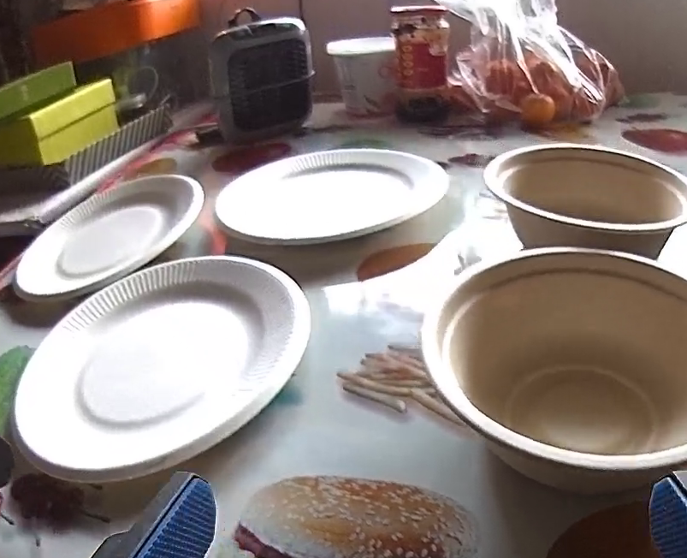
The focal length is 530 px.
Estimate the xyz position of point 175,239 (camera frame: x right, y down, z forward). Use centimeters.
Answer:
(-12.1, -3.0, 36.6)

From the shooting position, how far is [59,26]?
71.4 cm

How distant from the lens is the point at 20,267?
38.5 cm

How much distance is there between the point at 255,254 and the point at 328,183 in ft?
0.352

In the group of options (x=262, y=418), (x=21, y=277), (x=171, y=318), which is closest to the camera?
(x=262, y=418)

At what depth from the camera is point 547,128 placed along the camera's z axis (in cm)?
53.4

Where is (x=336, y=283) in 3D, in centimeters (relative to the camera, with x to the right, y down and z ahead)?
(-0.4, 0.3, 31.2)

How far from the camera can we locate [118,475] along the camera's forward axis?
0.634 feet

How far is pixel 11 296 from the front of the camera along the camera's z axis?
37.3 cm

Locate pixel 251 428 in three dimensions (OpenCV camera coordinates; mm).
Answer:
(-41, 64, 223)

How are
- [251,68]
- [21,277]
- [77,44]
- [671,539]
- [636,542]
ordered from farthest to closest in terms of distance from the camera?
[77,44] → [251,68] → [21,277] → [636,542] → [671,539]

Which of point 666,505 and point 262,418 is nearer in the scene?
point 666,505

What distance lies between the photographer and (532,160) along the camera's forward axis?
0.328 meters

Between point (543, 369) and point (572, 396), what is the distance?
20mm

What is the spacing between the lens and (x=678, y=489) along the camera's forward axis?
3.36 inches

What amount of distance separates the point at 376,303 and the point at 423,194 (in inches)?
4.49

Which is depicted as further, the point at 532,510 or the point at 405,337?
the point at 405,337

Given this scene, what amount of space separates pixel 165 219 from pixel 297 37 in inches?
10.76

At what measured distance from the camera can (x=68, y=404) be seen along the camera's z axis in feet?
0.828

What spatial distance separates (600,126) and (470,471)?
0.498 m

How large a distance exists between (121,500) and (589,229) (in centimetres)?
24.7

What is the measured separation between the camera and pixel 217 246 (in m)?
0.378
